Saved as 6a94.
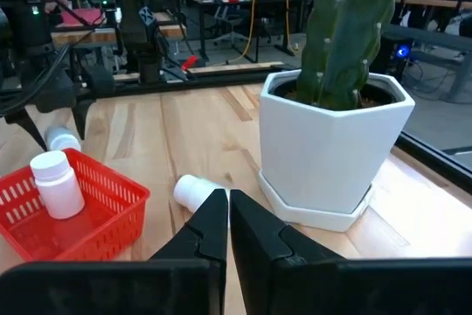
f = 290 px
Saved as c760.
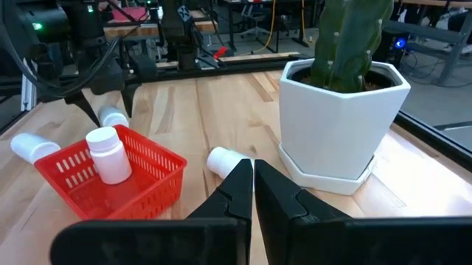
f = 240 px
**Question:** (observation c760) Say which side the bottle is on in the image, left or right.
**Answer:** Left

